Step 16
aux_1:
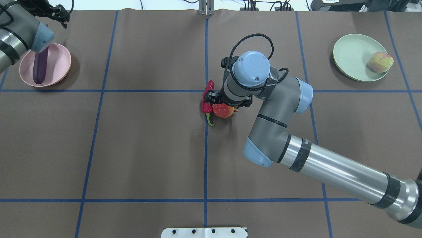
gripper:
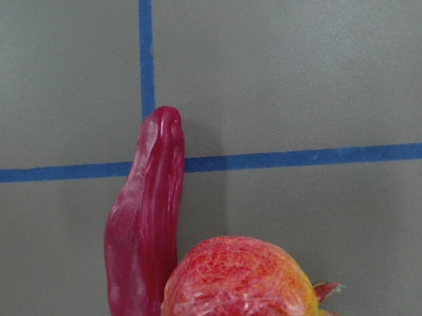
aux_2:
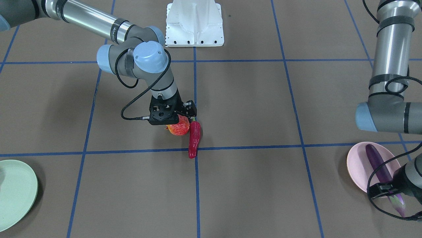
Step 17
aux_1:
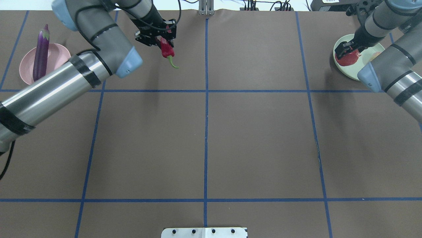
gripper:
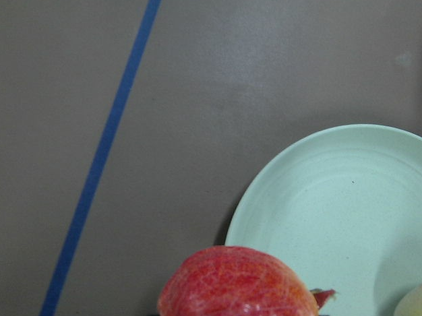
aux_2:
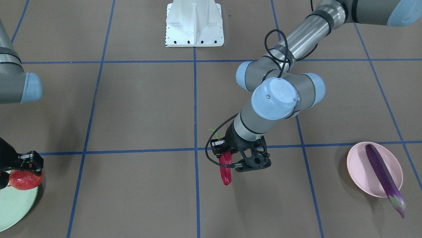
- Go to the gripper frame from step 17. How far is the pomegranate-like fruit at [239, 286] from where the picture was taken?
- ~139 mm.
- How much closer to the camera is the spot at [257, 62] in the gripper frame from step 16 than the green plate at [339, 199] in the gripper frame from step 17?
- 51 mm.
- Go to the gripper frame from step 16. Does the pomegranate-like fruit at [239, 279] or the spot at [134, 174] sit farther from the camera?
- The spot at [134, 174].
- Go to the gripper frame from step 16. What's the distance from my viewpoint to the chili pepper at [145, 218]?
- ~179 mm.
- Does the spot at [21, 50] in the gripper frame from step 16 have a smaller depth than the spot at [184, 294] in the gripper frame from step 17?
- No.
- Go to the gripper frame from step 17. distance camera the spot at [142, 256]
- ~244 mm.
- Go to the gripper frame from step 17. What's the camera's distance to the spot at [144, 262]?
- ~244 mm.
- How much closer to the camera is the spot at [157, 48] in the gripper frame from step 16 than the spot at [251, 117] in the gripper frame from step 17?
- 46 mm.
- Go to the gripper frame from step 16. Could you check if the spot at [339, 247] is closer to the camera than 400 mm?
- Yes.
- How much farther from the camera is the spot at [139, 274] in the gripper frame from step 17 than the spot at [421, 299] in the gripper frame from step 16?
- 62 mm.
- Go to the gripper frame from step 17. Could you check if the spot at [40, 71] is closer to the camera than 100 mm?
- No.
